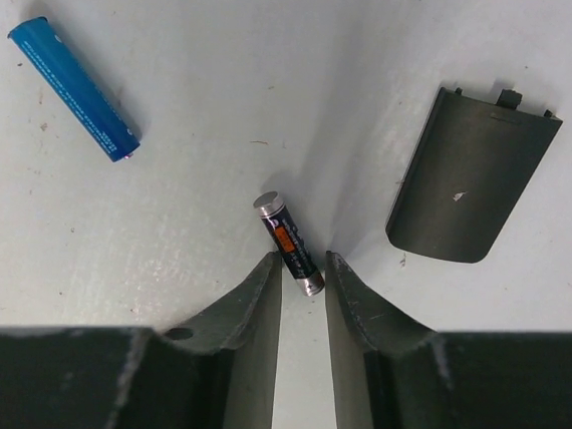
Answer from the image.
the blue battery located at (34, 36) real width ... 10 mm
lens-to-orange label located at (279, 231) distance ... 136 mm
